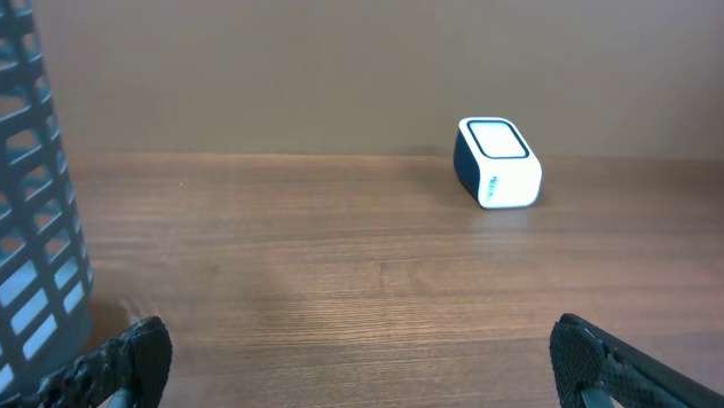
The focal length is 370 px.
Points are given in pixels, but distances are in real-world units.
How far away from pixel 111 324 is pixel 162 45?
0.395 metres

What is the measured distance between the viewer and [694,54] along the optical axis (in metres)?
0.590

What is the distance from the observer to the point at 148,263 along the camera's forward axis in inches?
14.59

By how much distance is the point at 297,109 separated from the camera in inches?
23.01

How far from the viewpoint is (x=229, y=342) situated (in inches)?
11.64

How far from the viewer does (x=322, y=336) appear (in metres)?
0.305

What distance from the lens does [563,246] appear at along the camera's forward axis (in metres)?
0.433

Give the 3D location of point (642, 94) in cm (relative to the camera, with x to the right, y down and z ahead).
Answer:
(47.2, -18.5, 61.9)

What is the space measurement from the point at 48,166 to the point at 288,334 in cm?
20.0

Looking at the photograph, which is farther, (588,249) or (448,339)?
(588,249)

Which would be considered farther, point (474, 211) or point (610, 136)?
point (610, 136)

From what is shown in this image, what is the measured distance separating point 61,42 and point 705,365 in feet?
2.631

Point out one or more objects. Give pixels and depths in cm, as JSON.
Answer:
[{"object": "grey plastic basket", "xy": [29, 227], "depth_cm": 20.9}]

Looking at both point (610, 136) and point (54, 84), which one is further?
point (610, 136)

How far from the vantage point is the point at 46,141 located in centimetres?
21.9

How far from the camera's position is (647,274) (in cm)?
39.5

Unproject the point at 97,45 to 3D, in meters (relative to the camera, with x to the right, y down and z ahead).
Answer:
(-0.365, -0.220, 0.511)
